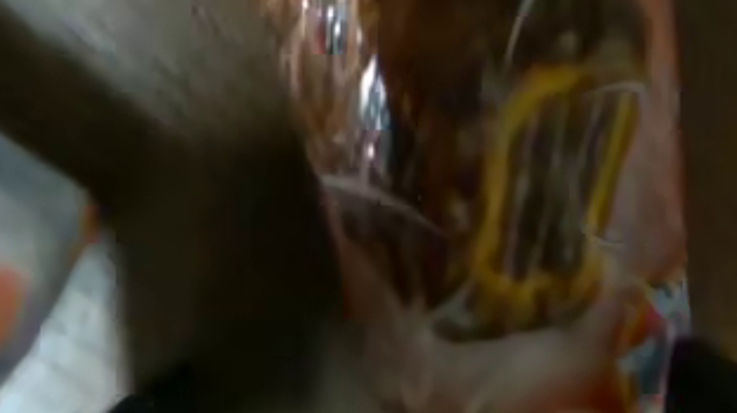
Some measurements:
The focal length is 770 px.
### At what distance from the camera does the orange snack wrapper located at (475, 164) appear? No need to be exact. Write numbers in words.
Sixty-eight millimetres.

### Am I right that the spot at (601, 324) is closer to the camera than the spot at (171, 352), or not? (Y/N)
Y.

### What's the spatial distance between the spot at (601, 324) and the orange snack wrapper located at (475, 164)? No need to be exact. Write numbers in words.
Twenty-one millimetres.

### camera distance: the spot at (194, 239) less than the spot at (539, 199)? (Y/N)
N.

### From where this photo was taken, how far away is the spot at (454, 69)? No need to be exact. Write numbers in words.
Sixty-six millimetres.

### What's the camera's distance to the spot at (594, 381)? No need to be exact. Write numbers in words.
Seventy-seven millimetres.

